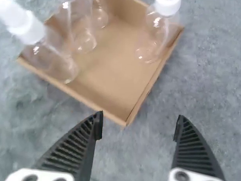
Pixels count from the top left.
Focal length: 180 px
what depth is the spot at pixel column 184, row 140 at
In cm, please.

about 10 centimetres

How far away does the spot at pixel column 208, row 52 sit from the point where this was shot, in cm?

about 30 centimetres

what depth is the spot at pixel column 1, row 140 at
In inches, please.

about 10 inches

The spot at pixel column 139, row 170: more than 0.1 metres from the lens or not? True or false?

true

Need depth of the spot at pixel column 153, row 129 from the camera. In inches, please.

about 10 inches

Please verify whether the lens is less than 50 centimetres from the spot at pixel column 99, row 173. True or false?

true

